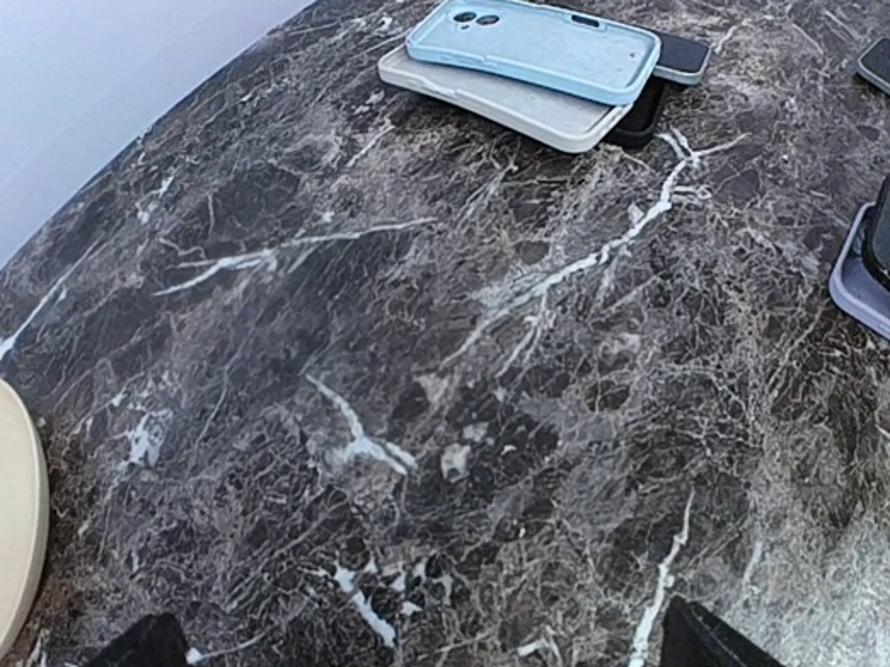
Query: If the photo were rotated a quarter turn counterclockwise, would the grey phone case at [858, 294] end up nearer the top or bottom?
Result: Top
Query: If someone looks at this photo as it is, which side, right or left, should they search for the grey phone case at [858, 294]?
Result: Right
